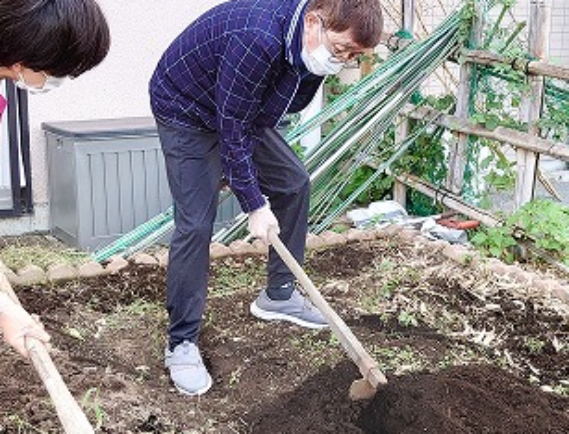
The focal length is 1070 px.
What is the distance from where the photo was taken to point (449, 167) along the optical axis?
5.78 m

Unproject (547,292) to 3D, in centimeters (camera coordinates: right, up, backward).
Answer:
(111, -32, -449)

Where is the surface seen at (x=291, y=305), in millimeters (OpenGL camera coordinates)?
(30, -353, -4294)

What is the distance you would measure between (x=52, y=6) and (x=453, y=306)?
260cm

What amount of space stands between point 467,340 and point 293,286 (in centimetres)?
74

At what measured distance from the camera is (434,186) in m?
5.89

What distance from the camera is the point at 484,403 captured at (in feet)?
11.1

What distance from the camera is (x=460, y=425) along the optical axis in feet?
10.6

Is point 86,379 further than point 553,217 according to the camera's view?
No

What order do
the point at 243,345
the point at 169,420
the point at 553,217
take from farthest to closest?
the point at 553,217, the point at 243,345, the point at 169,420

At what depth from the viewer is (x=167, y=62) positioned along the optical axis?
3785mm

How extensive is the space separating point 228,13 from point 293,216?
887 millimetres

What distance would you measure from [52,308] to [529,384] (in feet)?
6.48

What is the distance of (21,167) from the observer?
18.9 ft

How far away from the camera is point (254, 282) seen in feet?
15.9

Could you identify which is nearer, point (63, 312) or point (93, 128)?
point (63, 312)

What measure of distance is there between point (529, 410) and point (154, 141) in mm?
2826

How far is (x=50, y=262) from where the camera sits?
5113 millimetres

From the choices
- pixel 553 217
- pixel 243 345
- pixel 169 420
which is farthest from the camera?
pixel 553 217

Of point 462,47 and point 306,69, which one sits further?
point 462,47

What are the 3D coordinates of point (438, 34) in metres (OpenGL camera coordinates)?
(0.78, 0.92, -5.46)

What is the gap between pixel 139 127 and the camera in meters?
5.58

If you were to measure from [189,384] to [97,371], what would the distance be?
334 mm
